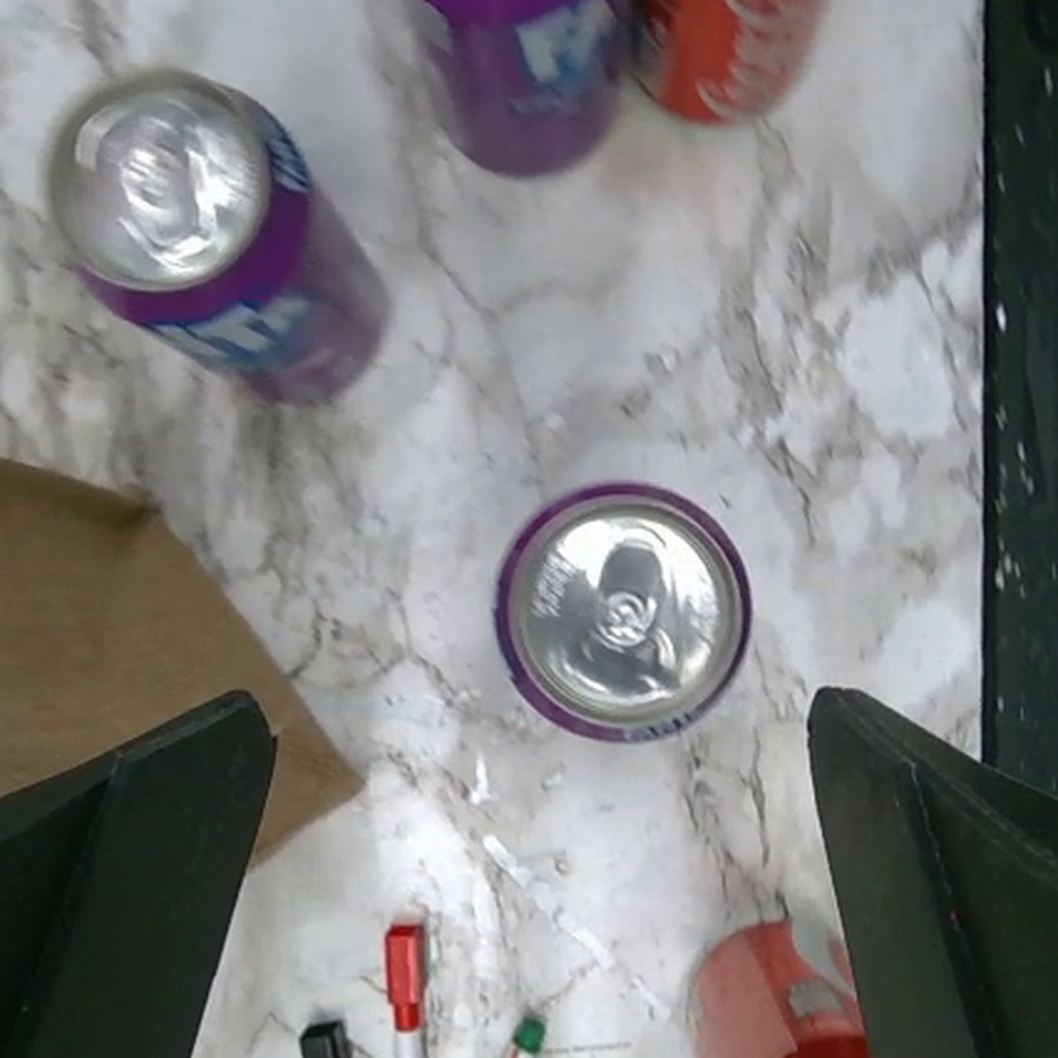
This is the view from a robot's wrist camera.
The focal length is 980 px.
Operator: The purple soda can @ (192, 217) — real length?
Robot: 11.2 cm
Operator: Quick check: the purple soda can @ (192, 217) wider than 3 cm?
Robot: Yes
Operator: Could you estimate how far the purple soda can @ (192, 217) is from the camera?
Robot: 23.2 cm
